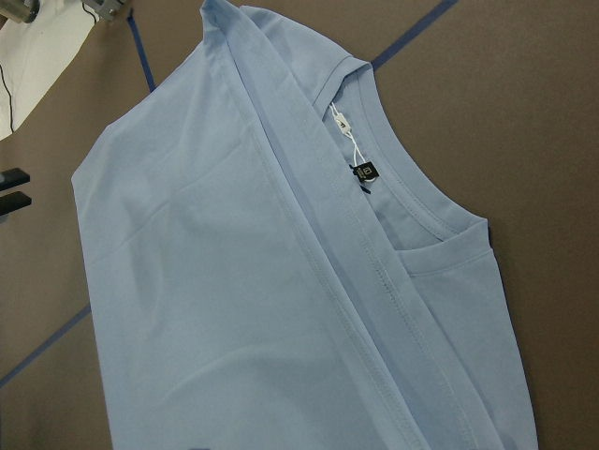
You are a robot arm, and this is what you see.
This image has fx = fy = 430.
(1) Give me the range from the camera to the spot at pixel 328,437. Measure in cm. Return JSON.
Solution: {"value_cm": 29.5}
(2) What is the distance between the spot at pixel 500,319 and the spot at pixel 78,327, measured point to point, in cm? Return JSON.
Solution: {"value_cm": 44.3}
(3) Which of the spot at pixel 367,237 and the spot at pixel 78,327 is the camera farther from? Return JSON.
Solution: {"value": "spot at pixel 78,327"}
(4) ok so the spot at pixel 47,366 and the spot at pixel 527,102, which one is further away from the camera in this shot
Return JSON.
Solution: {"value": "spot at pixel 47,366"}
